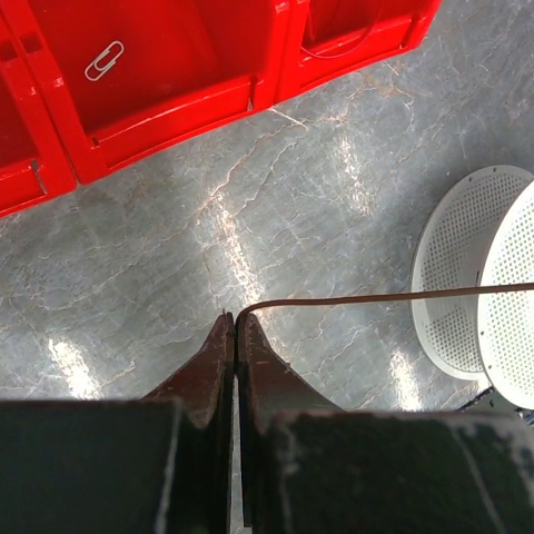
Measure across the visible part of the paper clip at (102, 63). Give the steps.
Actual size ~ 2.8 cm
Edges: (87, 78), (122, 44)
Size in the image = sqrt((122 - 87)**2 + (78 - 44)**2) = 49 px
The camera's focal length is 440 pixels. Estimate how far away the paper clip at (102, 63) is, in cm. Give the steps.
Depth = focal length * actual size / size in the image = 440 * 2.8 / 49 = 25.1 cm
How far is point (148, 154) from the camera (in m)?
0.233
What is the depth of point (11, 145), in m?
0.232
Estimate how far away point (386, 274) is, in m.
0.351
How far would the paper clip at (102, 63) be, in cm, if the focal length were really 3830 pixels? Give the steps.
Depth = focal length * actual size / size in the image = 3830 * 2.8 / 49 = 218.9 cm
